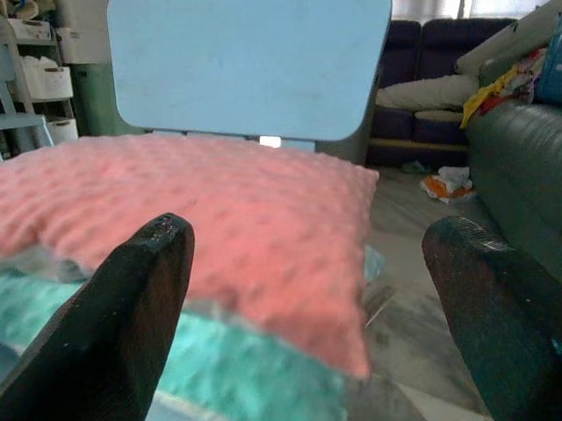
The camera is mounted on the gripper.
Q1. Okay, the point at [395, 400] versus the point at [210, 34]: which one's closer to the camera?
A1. the point at [210, 34]

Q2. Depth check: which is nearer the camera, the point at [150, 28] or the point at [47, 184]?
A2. the point at [47, 184]

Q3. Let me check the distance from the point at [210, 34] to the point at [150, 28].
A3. 86 millimetres

